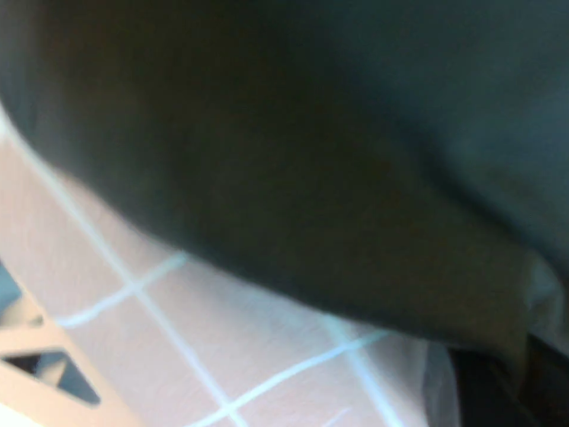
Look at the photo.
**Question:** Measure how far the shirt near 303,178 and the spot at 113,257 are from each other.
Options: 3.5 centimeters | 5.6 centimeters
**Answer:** 5.6 centimeters

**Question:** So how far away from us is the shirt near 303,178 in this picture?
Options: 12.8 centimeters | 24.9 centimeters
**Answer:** 12.8 centimeters

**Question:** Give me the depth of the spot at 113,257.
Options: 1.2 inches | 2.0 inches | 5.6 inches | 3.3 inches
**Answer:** 5.6 inches

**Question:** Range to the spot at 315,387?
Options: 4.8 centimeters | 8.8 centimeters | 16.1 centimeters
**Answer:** 16.1 centimeters

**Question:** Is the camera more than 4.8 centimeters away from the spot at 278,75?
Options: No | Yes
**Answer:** Yes

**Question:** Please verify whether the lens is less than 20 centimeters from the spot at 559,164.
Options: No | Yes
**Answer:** Yes

